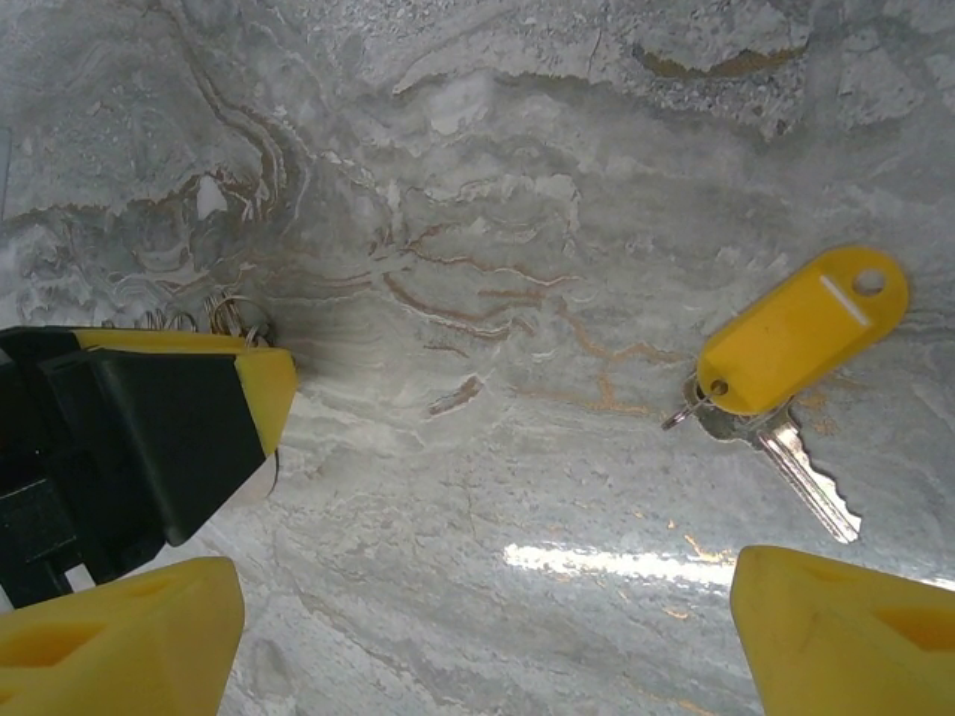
Q1. What would the camera-frame (x right, y down, z forward) coordinates of the yellow tag be, in mm, if you shifted the origin to the gripper's fingertips?
A1. (80, -48, 35)

Q2. Output the position of the key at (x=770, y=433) relative to the camera: x, y, z in mm, axes x right, y down, z forward.
A2. (72, 18, 143)

